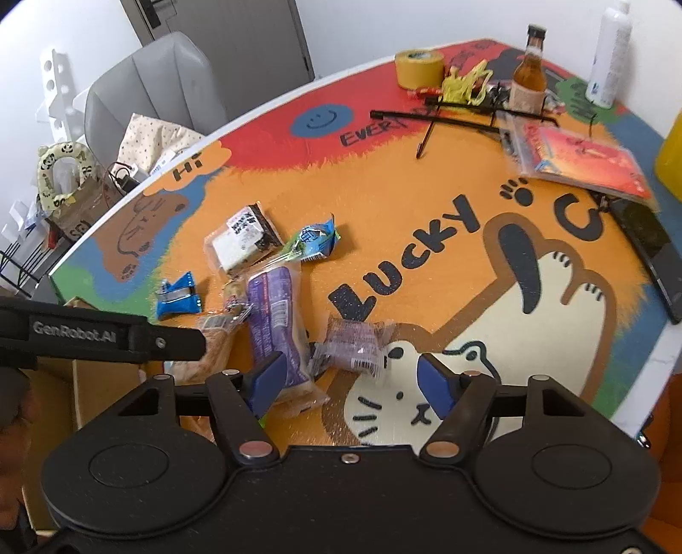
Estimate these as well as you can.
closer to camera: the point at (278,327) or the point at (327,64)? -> the point at (278,327)
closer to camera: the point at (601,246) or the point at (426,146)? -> the point at (601,246)
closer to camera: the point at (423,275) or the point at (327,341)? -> the point at (327,341)
